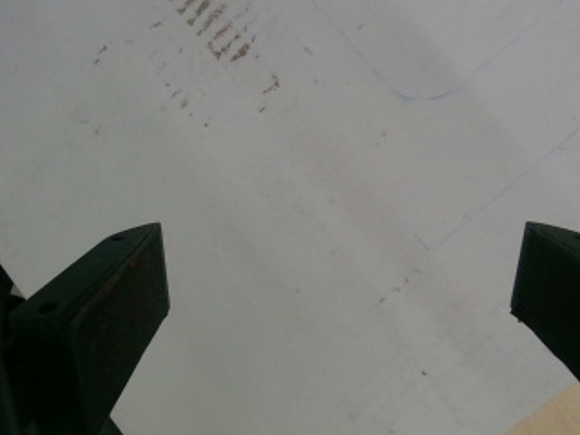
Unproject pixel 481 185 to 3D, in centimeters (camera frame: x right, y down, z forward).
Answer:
(12.7, -2.1, 25.6)

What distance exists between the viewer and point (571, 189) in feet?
0.816

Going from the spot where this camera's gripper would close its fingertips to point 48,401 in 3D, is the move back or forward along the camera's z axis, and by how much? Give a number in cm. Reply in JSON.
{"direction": "back", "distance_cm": 5.1}

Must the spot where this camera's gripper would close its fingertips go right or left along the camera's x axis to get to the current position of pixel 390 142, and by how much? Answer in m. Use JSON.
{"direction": "right", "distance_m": 0.056}

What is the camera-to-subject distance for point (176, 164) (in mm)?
284

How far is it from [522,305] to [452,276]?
0.172m

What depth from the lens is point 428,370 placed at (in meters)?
0.258

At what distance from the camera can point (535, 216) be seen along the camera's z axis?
25.1 centimetres

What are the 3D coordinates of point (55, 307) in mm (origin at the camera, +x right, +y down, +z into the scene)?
(-37, 14, 64)

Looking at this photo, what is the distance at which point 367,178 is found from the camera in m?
0.266

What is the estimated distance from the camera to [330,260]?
0.880ft

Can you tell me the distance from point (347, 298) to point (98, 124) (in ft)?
0.718

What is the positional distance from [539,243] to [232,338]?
226 millimetres

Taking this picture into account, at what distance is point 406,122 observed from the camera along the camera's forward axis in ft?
0.864

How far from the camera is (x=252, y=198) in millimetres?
276

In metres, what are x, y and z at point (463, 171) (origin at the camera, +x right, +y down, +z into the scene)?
(0.115, -0.031, 0.258)

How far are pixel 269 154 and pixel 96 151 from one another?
0.128 metres

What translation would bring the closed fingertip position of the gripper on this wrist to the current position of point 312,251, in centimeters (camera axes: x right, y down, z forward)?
(0.3, 1.7, 15.8)

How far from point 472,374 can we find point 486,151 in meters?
0.147

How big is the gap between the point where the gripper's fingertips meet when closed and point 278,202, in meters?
0.164

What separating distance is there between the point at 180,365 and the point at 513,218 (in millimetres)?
249

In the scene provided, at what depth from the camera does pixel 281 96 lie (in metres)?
0.275
